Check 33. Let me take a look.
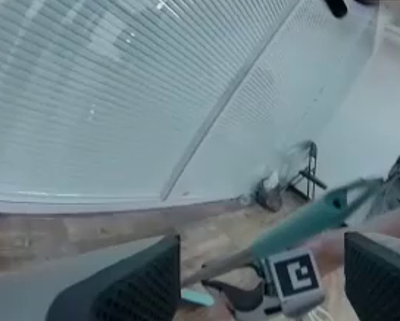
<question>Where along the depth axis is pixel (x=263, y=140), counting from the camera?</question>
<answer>roughly 1.50 meters</answer>
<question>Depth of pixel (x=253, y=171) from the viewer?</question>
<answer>roughly 1.73 meters</answer>
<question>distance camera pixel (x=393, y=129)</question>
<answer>roughly 2.13 meters</answer>
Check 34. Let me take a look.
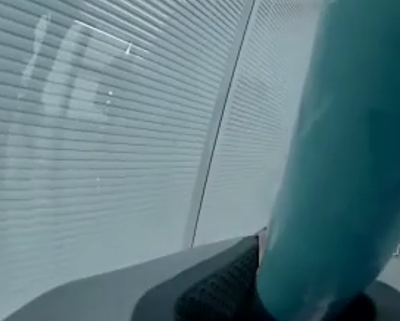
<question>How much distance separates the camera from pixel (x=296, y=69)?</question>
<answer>roughly 1.11 meters</answer>
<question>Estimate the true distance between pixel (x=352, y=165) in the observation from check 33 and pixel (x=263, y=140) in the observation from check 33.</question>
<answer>roughly 1.77 meters</answer>
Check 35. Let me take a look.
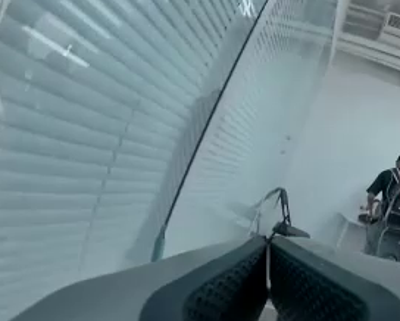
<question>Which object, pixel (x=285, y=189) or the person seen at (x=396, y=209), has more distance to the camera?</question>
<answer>pixel (x=285, y=189)</answer>
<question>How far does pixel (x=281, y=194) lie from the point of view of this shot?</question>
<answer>roughly 2.14 meters</answer>
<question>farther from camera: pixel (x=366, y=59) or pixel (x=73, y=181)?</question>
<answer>pixel (x=366, y=59)</answer>
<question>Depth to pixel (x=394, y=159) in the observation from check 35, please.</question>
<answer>roughly 1.96 meters</answer>
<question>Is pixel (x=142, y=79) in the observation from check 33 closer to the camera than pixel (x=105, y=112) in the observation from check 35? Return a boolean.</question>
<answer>false</answer>
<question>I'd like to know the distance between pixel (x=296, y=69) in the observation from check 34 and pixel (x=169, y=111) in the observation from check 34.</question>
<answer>roughly 0.86 meters</answer>
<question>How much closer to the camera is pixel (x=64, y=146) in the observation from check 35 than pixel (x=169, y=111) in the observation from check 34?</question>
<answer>0.41 meters</answer>
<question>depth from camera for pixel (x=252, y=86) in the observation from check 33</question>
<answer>roughly 1.03 meters</answer>
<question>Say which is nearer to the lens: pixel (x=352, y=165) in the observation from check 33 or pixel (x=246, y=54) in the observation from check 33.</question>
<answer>pixel (x=246, y=54) in the observation from check 33</answer>
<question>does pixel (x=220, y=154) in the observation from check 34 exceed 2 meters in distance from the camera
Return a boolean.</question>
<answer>false</answer>
